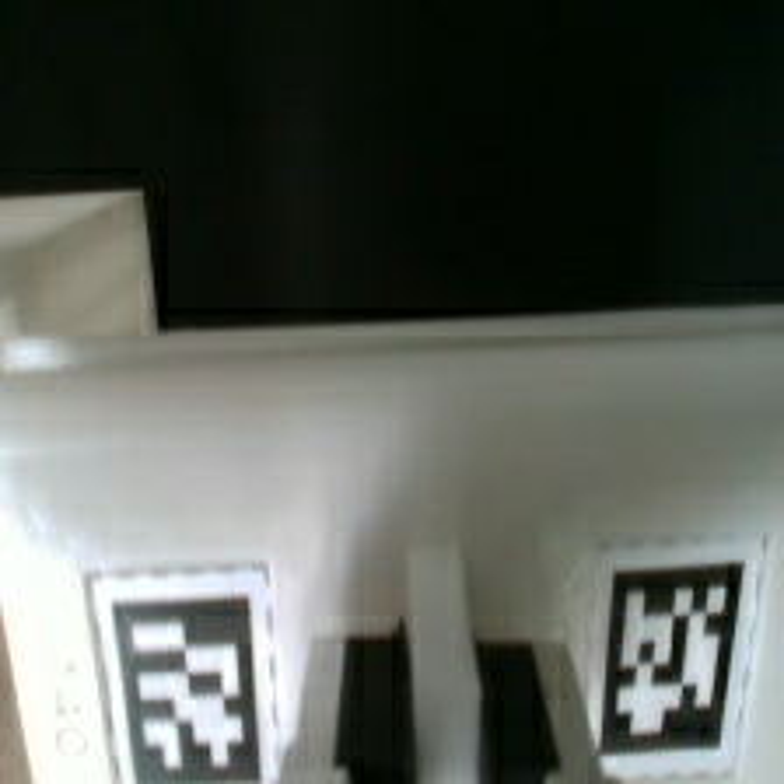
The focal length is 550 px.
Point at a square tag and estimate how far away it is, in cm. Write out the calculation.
Position in the image: (190, 666)
Edges: (107, 682), (271, 674)
Size in pixels = sqrt((271 - 107)^2 + (682 - 674)^2) = 164 px
Actual size: about 2.5 cm
Depth = focal length * actual size / size in pixels = 550 * 2.5 / 164 = 8.4 cm
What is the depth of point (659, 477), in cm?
8.0
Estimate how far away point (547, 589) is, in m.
0.08
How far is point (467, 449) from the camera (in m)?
0.08
